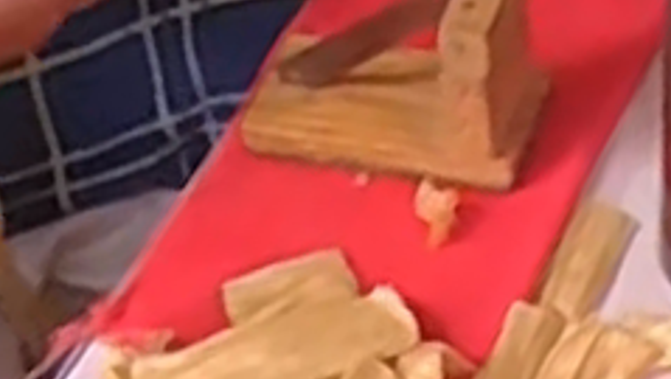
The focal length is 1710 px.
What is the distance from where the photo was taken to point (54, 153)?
0.907 meters

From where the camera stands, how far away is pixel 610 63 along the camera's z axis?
0.710m

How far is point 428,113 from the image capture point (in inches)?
26.36

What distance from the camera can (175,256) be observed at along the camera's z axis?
2.149ft

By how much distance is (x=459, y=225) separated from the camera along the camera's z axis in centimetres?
64.9

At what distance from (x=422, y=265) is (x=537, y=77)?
9.5cm

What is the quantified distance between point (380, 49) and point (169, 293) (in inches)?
5.06

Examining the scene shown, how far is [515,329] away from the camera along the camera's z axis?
60.2cm

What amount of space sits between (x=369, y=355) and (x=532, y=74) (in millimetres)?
151

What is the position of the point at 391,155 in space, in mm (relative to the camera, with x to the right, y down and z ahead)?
(22, -13, 670)

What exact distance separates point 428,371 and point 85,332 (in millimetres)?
137

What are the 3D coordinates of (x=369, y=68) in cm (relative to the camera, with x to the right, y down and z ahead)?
(1.3, -4.8, 68.1)

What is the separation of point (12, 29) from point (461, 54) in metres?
0.181

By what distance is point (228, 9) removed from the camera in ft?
2.870

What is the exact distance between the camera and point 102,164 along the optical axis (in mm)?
919

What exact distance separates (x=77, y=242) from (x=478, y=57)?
14.39 inches

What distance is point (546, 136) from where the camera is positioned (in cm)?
67.8

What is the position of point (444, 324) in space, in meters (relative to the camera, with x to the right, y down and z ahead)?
(0.040, 0.049, 0.615)
